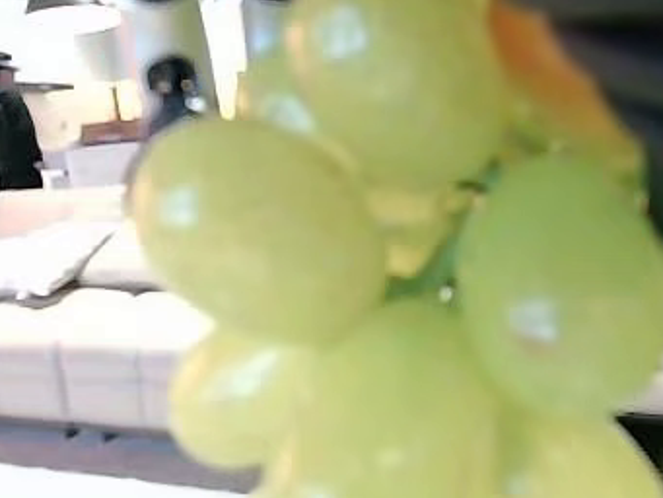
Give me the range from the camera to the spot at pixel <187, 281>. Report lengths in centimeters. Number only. 7.8
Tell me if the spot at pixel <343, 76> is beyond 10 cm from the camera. no
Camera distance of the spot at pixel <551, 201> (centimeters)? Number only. 7.5
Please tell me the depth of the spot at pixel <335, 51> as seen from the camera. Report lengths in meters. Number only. 0.074
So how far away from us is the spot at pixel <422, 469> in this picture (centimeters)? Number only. 7.0
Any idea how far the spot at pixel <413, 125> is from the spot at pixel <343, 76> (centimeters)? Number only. 1.1
